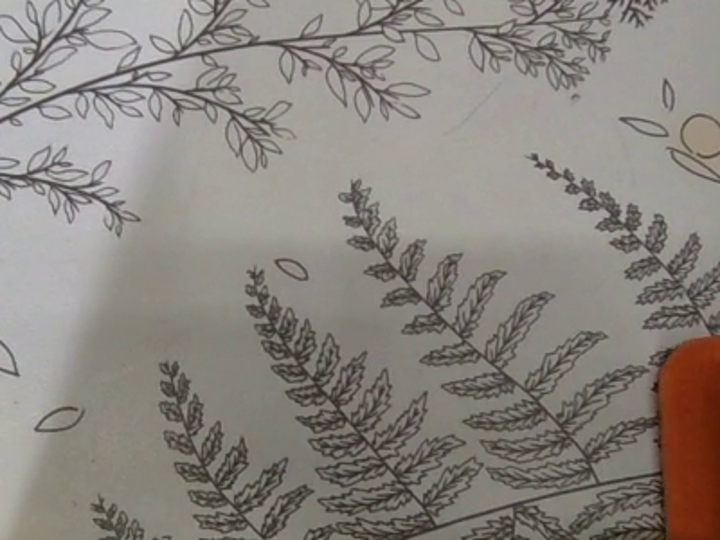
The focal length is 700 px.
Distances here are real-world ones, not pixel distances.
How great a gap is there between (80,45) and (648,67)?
0.09 meters

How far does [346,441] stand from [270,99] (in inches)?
2.06

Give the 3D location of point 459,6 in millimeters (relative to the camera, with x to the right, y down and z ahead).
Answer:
(16, -41, 114)

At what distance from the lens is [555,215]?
0.356 ft

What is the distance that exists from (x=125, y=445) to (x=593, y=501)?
0.07 metres

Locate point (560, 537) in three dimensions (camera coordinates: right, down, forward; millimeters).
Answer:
(29, 39, 99)

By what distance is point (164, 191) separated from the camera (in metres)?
0.10

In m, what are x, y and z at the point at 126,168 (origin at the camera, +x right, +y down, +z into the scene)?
(-0.034, -0.015, 0.104)

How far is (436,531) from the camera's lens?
97mm

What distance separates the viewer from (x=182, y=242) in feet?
0.34

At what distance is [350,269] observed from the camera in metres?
0.10

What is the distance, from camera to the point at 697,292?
108 mm

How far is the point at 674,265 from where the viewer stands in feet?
0.36

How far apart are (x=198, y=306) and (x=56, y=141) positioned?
0.106 ft

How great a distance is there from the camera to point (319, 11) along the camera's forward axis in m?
0.11

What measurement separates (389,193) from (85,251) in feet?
0.15

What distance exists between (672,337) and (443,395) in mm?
36

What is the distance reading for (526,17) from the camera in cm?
11.5
